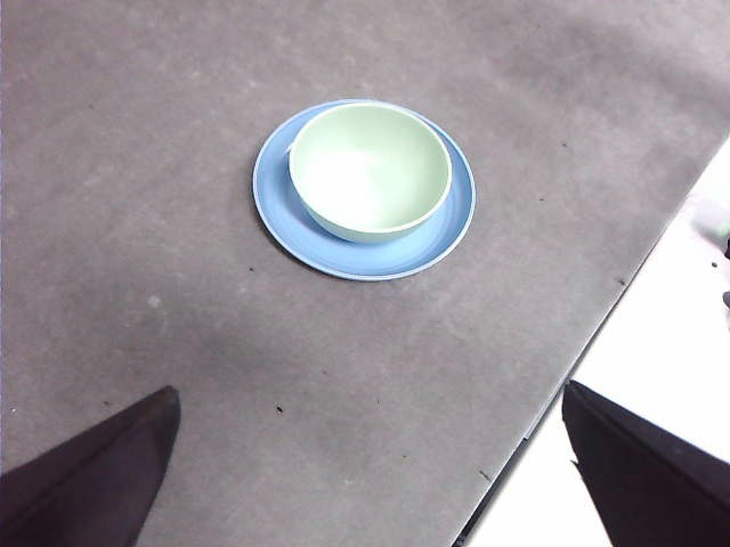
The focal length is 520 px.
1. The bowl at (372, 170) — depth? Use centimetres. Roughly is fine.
I'd say 49 centimetres.
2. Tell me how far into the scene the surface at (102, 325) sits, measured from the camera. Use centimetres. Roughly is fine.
41 centimetres.
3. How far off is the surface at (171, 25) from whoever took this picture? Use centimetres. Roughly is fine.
Maybe 57 centimetres.
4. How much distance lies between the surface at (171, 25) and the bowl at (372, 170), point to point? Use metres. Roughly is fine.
Around 0.29 metres, point to point.
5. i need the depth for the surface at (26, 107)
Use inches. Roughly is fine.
Close to 20 inches.
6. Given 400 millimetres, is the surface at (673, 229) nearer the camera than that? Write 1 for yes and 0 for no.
0
